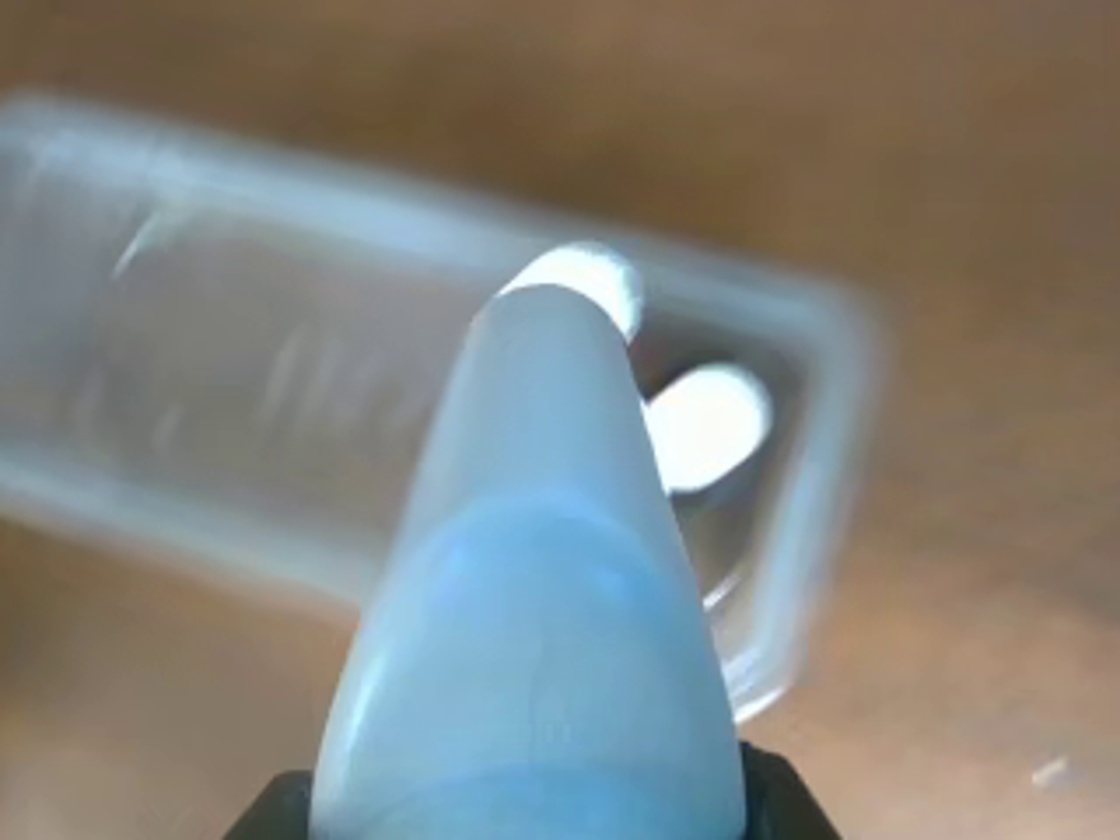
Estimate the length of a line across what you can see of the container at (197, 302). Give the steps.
Real size: about 17.3 cm
Edge pixels: (326, 597), (435, 188)
Size in pixels = sqrt((435 - 326)^2 + (597 - 188)^2) = 423 px
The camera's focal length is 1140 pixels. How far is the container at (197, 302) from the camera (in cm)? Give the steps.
Depth = focal length * real size / size in pixels = 1140 * 17.3 / 423 = 46.6 cm
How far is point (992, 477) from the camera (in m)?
0.414
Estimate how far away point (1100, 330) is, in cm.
40.9
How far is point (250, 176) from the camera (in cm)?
48.1
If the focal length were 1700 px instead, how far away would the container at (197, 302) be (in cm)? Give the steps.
Depth = focal length * real size / size in pixels = 1700 * 17.3 / 423 = 69.5 cm
